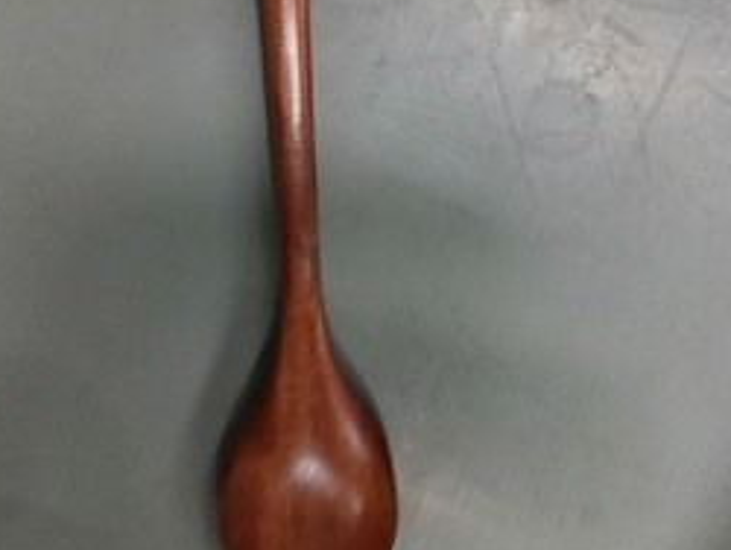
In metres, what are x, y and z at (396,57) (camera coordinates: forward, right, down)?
(0.201, 0.007, -0.049)

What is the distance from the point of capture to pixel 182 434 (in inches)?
8.37

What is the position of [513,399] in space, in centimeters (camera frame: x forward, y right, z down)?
(21.4, 3.5, 2.9)

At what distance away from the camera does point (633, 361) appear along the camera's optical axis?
21.3cm

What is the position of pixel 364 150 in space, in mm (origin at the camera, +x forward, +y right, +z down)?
(204, 0, -29)

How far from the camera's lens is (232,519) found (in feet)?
0.665

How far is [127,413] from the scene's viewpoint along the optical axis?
21.1 cm

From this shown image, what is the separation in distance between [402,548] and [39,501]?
0.087m

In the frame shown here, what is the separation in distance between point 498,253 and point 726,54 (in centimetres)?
6.7

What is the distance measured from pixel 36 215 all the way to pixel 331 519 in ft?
0.316

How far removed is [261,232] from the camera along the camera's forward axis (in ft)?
0.676

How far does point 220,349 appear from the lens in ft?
0.688

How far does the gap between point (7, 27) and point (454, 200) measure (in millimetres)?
108

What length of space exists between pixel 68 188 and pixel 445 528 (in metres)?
0.120

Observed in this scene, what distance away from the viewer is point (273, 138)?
0.202 m

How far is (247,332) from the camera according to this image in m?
0.209

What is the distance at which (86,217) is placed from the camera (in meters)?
0.204

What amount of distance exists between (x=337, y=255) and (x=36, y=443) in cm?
8.4
